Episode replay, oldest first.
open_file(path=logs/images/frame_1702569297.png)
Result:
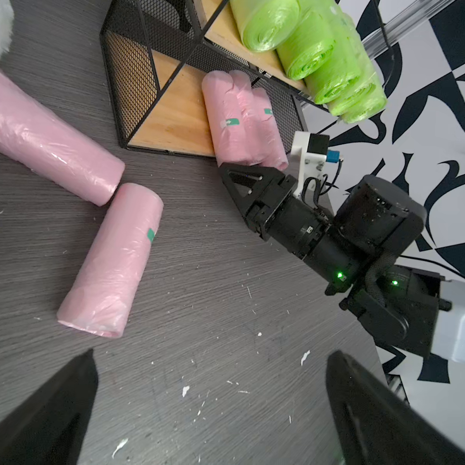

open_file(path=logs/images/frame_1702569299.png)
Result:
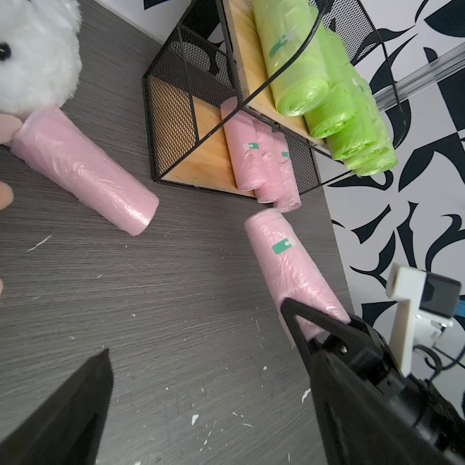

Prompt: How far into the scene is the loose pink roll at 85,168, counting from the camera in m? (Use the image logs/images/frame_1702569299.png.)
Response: roughly 0.243 m

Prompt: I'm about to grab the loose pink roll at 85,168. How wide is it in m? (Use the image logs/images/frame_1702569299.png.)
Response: roughly 0.049 m

